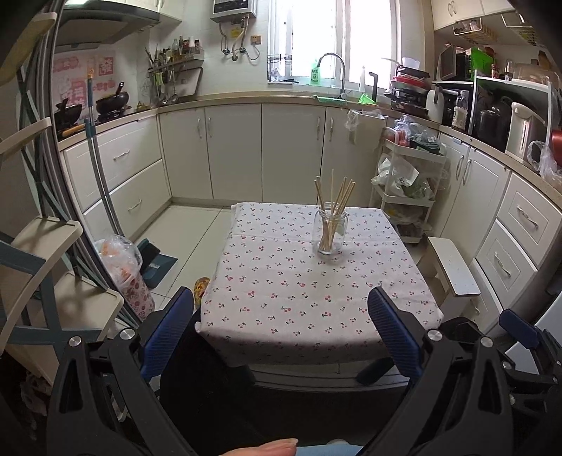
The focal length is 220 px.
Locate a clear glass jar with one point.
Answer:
(329, 232)

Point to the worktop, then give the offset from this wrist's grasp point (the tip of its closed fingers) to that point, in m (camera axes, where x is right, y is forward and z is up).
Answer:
(281, 316), offset (0.004, 0.258, -0.133)

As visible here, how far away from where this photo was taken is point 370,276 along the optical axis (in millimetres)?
478

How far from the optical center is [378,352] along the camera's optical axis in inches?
13.73

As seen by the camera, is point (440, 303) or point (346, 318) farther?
point (440, 303)

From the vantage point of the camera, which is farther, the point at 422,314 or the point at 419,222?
the point at 419,222

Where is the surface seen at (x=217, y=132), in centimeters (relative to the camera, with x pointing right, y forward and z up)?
(-39.3, 123.8, 60.7)

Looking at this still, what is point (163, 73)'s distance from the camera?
1292mm

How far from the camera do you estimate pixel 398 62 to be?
3.595 ft

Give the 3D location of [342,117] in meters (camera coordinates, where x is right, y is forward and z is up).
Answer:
(0.357, 1.080, 0.628)

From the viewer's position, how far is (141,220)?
4.049ft

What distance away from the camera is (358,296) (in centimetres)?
43.1

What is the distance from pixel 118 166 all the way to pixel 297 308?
3.948 ft

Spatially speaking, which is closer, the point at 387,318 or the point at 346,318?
the point at 387,318

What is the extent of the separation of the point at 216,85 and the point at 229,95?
0.18 metres

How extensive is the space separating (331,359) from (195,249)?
3.363ft

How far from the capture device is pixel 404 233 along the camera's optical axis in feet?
3.91

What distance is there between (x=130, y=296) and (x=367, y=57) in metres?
2.24

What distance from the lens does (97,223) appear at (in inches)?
33.06
